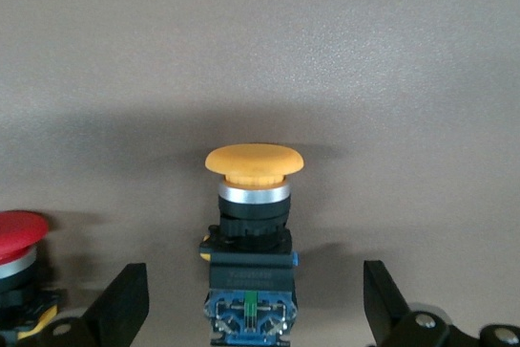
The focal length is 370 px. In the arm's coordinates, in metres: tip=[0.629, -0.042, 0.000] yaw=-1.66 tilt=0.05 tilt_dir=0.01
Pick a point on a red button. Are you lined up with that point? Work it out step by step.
Red button: pixel (3, 235)
Spot straight below the gripper: (255, 269)
Offset right in the image ≈ -0.099 m
Offset up in the image ≈ 0.022 m
Image right, in the arm's axes = (cos(yaw), sin(yaw)) = (cos(-1.66), sin(-1.66)) = (-0.089, -0.996)
Image up, in the arm's axes = (-sin(yaw), cos(yaw)) = (0.996, -0.089)
Move = offset right × image right + offset up × image up = -0.099 × (-0.089, -0.996) + 0.022 × (0.996, -0.089) = (0.031, 0.097) m
New position = tip + move = (0.629, -0.042) + (0.031, 0.097) = (0.660, 0.055) m
Distance to move = √(0.031² + 0.097²) = 0.102 m
Lined up (within 0.02 m)? 0.102 ≥ 0.02, so no
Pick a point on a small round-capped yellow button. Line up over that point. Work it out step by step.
Small round-capped yellow button: pixel (257, 165)
Spot straight below the gripper: (255, 269)
Offset right in the image ≈ 0.004 m
Offset up in the image ≈ 0.050 m
Image right, in the arm's axes = (cos(yaw), sin(yaw)) = (cos(-1.66), sin(-1.66)) = (-0.089, -0.996)
Image up, in the arm's axes = (-sin(yaw), cos(yaw)) = (0.996, -0.089)
Move = offset right × image right + offset up × image up = 0.004 × (-0.089, -0.996) + 0.050 × (0.996, -0.089) = (0.049, -0.008) m
New position = tip + move = (0.629, -0.042) + (0.049, -0.008) = (0.678, -0.050) m
Distance to move = √(0.049² + (-0.008)²) = 0.050 m
Lined up to begin with (within 0.02 m)? 0.050 ≥ 0.02, so no
